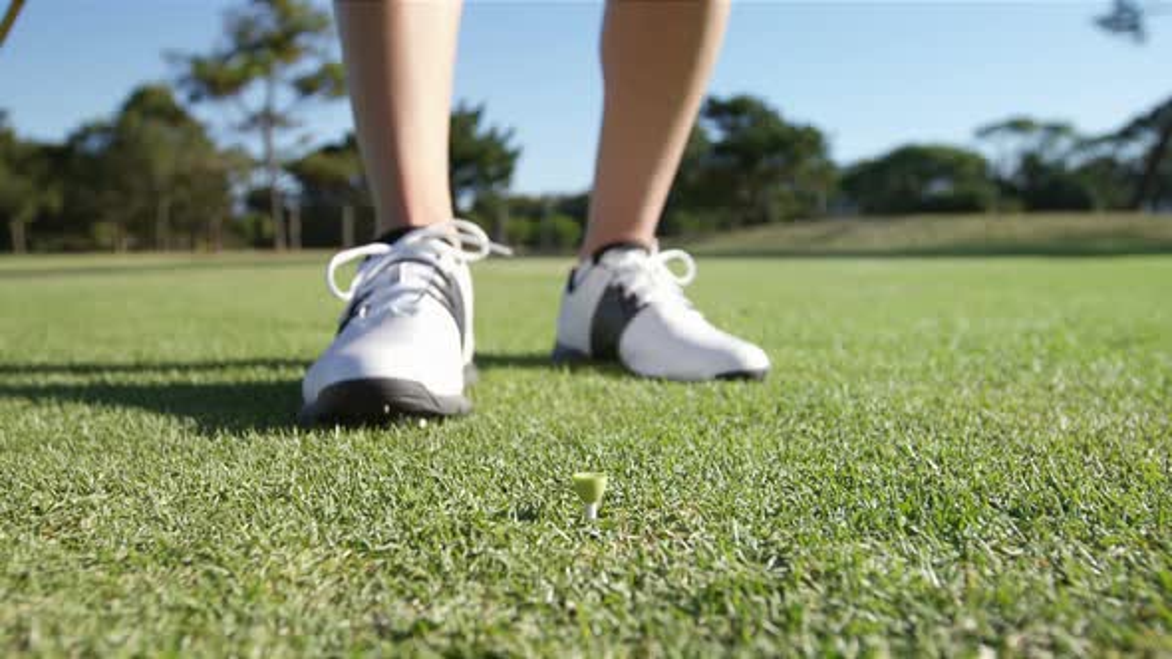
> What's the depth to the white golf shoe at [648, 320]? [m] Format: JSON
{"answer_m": 0.712}
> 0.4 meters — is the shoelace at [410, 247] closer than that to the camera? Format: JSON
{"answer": false}
